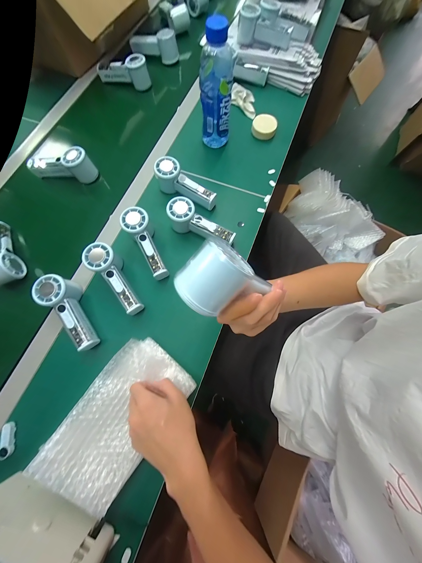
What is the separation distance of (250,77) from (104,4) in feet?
1.392

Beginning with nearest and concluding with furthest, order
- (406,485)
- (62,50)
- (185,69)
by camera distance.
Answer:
(406,485) → (62,50) → (185,69)

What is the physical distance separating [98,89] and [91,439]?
0.920 meters

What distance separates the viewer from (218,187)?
0.493 meters

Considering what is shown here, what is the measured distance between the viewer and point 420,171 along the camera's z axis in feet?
4.175

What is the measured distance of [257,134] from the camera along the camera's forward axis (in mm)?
527

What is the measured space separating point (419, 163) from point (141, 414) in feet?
6.369

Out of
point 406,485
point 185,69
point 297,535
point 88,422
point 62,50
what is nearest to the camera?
point 406,485

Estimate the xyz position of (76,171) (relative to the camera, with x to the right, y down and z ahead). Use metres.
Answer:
(-0.322, -0.263, 0.472)

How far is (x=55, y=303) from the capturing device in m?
0.360

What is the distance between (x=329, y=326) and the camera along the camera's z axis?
0.445 m

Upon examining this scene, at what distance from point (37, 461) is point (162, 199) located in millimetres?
514

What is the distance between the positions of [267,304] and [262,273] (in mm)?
329

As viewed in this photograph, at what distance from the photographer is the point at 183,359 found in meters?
0.382

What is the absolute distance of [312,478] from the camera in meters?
0.665

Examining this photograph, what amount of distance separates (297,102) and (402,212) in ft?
4.903

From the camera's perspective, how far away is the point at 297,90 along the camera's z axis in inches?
22.68

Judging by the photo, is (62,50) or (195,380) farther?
(62,50)

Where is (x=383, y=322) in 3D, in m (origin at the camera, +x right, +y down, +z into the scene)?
(0.227, 0.054, 0.260)

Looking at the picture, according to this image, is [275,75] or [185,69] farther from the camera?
[185,69]

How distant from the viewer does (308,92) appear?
0.580m

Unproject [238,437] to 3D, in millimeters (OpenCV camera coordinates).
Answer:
(134, 747, 945)
